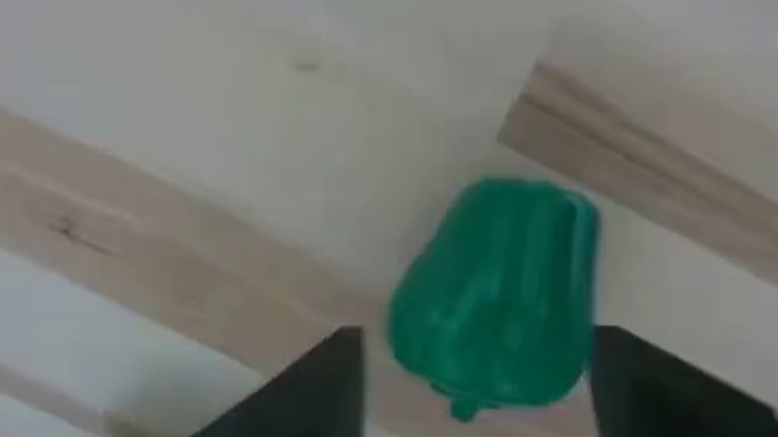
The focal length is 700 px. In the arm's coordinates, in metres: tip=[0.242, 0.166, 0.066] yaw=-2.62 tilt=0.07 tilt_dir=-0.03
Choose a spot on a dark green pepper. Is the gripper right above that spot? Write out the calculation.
Dark green pepper: at (496, 296)
Going straight down, the gripper lands at: (474, 265)
Offset right in the picture ≈ 0.005 m
Offset up in the picture ≈ -0.006 m
Picture right, in the arm's axes = (cos(yaw), sin(yaw)) = (cos(-2.62), sin(-2.62)) = (-0.867, -0.498)
Picture up, in the arm's axes = (-sin(yaw), cos(yaw)) = (0.498, -0.867)
Move = offset right * picture right + offset up * picture up = 0.005 * (-0.867, -0.498) + (-0.006) * (0.498, -0.867) = (-0.007, 0.003) m
Target = tip + move = (0.242, 0.166) + (-0.007, 0.003) = (0.235, 0.169) m
Distance to move = sqrt((-0.007)^2 + 0.003^2) = 0.008 m
Lined up (within 0.02 m)? 0.008 < 0.02, so yes
